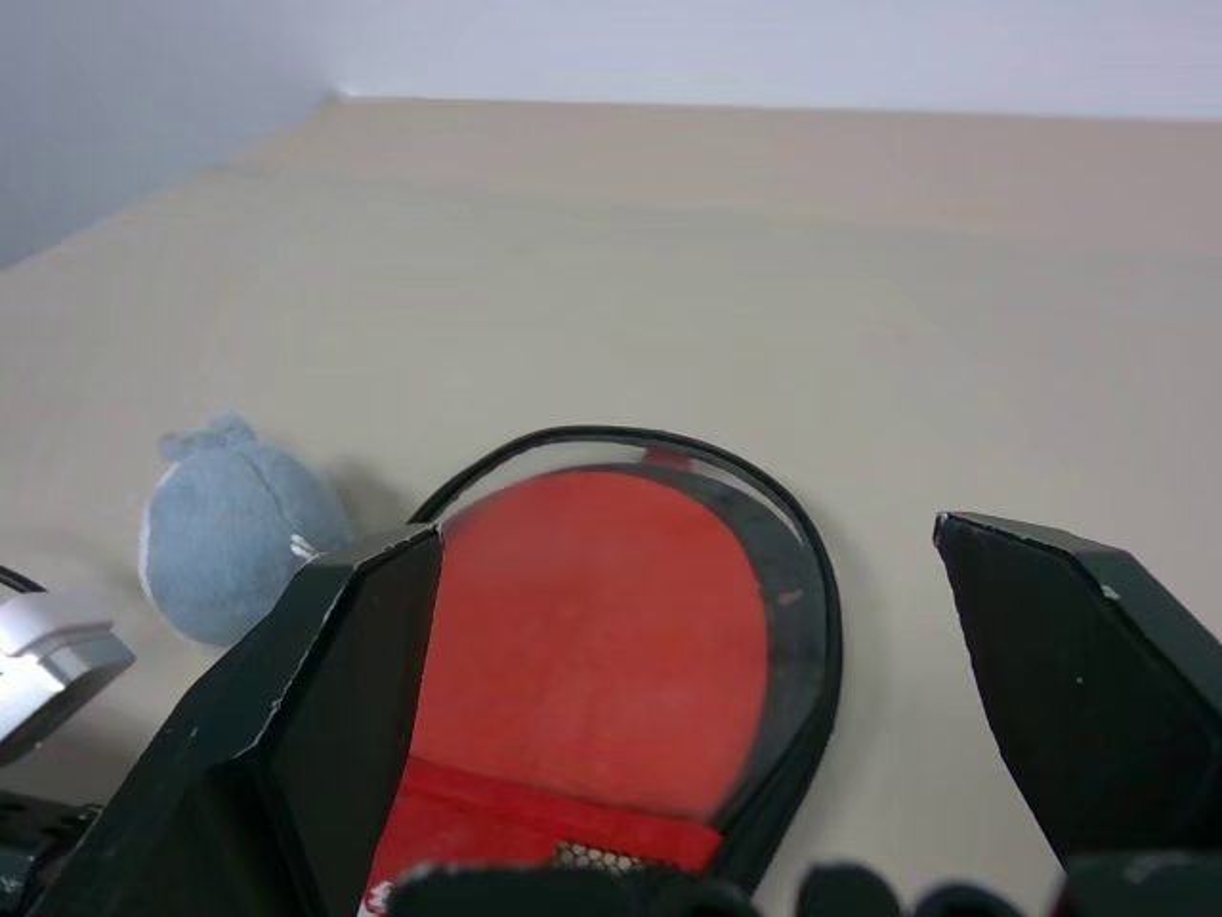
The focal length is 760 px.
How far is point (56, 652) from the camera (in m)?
0.191
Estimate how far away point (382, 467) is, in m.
0.348
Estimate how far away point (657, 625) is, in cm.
25.8
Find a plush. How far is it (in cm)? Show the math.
Position in the image: (239, 514)
Edge pixels: (143, 589), (292, 458)
Size in the image = √((292 − 143)² + (589 − 458)²) = 198 px
Real size ≈ 6.7 cm
Depth = focal length × real size ÷ size in the image = 760 × 6.7 ÷ 198 = 25.7 cm
